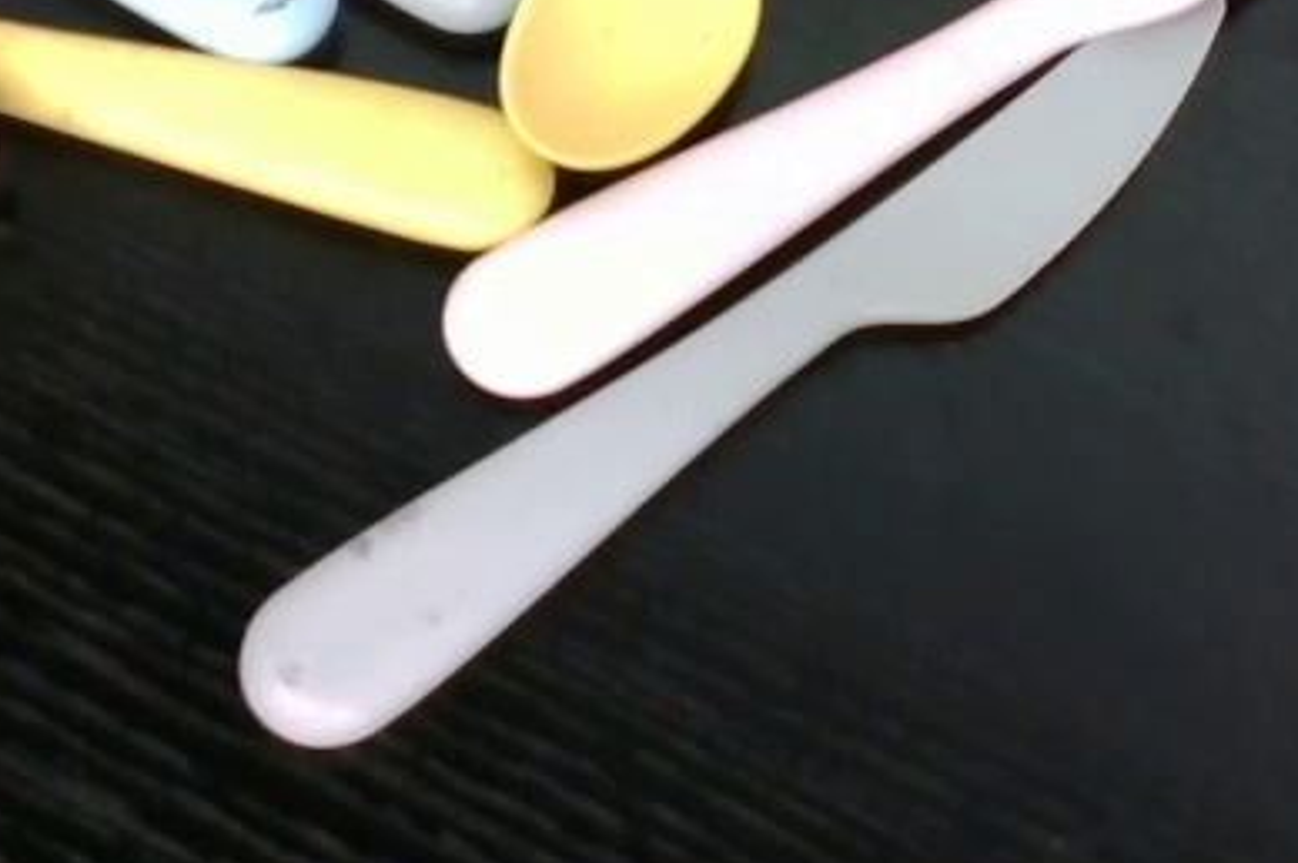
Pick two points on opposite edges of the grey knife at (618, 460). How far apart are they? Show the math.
Actual size ≈ 16.3 cm
Endpoints: (256, 709), (1203, 60)
Size in the image = √((1203 - 256)² + (709 - 60)²) = 1148 px
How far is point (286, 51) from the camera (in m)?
0.290
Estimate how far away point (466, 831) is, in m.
0.250
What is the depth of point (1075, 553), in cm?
27.3
